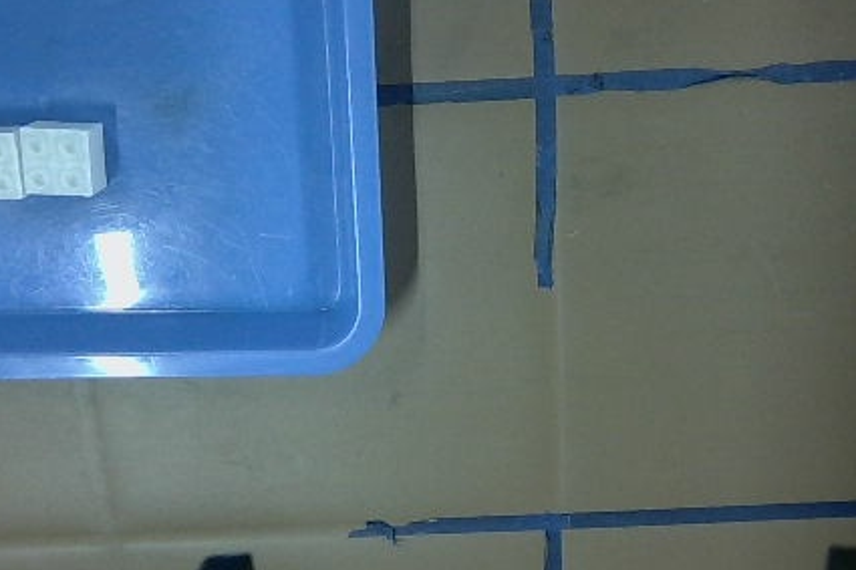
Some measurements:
Tell me how wide the block @ (61, 152) is. Use cm. Tell me briefly.

Just about 3.6 centimetres.

depth from camera for the block @ (61, 152)
Use cm. Tell me briefly.

Roughly 43.6 centimetres from the viewpoint.

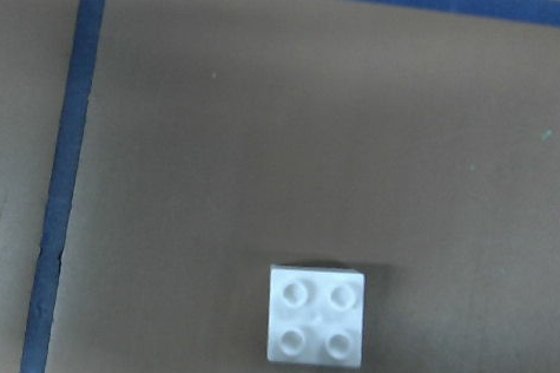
depth from camera for the block
Use cm. Tell me briefly.

Roughly 18.6 centimetres from the viewpoint.

